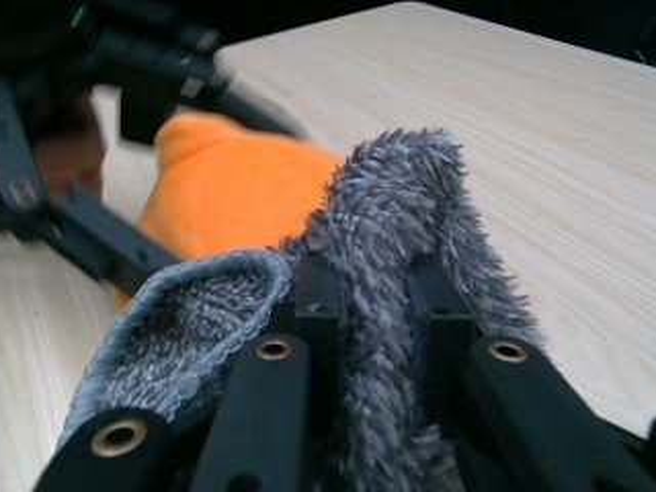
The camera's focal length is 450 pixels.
<question>Of the two, the grey fuzzy cloth at [398, 193] and the spot at [179, 447], which is closest to the camera?</question>
<answer>the spot at [179, 447]</answer>
<question>I need to know which is nearer the camera, the spot at [480, 199] or the spot at [429, 232].</question>
<answer>the spot at [429, 232]</answer>
<question>Looking at this photo, what's the depth of the spot at [156, 91]? Don't use digits.</question>
<answer>seventeen centimetres</answer>
<question>How far is the spot at [341, 398] from where the picture was taken? Don't use digits.</question>
<answer>eight centimetres</answer>
